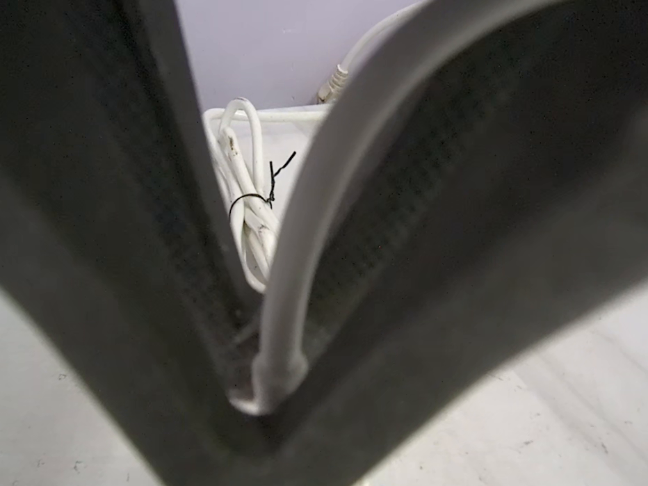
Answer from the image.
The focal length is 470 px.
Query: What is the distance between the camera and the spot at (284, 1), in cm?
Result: 42.6 centimetres
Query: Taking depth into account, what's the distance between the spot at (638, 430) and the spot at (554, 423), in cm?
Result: 3.0 centimetres
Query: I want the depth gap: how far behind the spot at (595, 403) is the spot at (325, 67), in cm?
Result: 27.2 centimetres
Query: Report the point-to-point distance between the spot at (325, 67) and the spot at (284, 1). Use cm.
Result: 6.4 centimetres
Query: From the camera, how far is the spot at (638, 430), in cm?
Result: 18.0 centimetres
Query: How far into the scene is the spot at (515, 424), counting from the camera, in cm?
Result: 18.4 centimetres
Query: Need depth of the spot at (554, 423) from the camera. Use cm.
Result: 18.3 centimetres
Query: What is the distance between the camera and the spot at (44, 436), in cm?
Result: 19.0 centimetres
